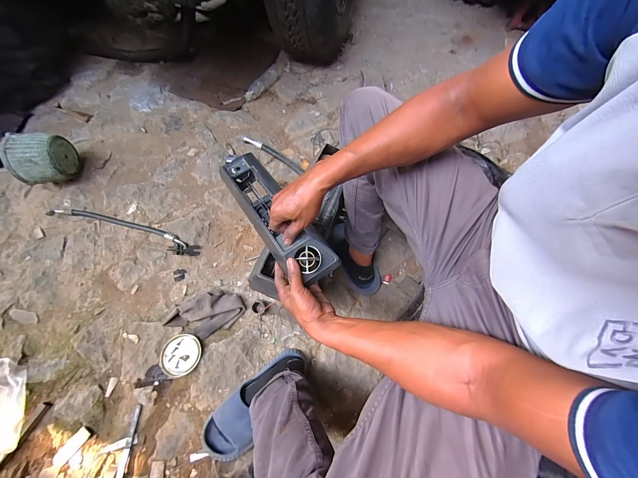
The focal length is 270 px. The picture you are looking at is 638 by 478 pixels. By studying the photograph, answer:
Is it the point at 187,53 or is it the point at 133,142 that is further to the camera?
the point at 187,53

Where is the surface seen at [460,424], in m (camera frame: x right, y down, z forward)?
(0.161, 0.212, 0.308)

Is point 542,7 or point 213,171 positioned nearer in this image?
point 213,171

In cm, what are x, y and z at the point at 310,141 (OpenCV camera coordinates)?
(-3.7, -40.6, 113.1)

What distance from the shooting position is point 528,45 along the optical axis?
0.914ft

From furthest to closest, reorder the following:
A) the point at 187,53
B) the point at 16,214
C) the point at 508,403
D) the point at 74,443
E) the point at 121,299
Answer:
the point at 187,53 → the point at 16,214 → the point at 121,299 → the point at 74,443 → the point at 508,403

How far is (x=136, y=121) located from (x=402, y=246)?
3.909 ft

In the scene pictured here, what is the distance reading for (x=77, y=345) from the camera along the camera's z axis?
734mm

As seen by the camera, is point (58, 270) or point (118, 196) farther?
point (118, 196)

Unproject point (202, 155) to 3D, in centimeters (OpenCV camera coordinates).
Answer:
(-46.3, -33.3, 108.1)

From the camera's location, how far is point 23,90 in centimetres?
106.3

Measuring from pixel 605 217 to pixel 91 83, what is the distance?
176.7cm

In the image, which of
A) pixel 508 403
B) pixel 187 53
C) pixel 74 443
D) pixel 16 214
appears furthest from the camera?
pixel 187 53

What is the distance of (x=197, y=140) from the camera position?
3.664 ft

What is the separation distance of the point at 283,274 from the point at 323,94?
3.450 ft

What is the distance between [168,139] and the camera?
3.639 feet

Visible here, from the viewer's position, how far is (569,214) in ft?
0.761

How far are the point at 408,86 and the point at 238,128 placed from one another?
84.0 centimetres

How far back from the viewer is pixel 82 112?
1.151 metres

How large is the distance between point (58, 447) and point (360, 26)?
209.5cm

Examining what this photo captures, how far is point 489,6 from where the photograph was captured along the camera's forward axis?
156.6 centimetres

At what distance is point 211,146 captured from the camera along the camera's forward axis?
1103mm
